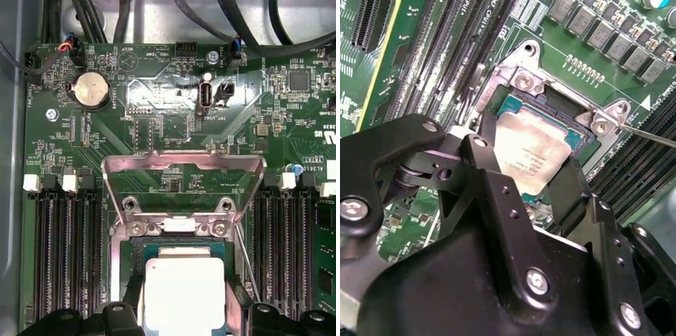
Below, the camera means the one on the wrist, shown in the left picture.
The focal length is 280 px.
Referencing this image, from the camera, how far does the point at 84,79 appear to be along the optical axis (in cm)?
16.0

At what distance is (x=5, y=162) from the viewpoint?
0.491ft

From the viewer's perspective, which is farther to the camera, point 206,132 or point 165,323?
point 206,132

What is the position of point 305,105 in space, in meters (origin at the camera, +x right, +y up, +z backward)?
(0.082, 0.037, -0.166)

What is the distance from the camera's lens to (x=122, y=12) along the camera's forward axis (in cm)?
18.4

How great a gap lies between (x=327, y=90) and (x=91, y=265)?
17.4 centimetres

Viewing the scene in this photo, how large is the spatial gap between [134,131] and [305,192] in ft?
0.33

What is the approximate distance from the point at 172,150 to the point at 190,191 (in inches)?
1.04

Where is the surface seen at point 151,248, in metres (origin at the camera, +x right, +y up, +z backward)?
(-0.009, -0.045, -0.153)

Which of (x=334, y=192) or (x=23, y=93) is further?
(x=23, y=93)

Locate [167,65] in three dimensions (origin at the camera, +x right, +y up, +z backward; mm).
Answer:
(0, 61, -167)

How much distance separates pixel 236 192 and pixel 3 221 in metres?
0.13

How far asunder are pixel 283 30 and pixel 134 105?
10.3 cm

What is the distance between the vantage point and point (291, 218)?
158 millimetres

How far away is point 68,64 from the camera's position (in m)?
0.17

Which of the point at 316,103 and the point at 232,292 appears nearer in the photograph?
the point at 232,292

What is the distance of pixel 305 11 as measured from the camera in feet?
0.60

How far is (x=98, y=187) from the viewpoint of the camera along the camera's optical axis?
0.16 metres

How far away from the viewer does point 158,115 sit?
0.17 metres

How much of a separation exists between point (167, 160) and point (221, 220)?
0.05m

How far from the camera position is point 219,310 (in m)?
0.14
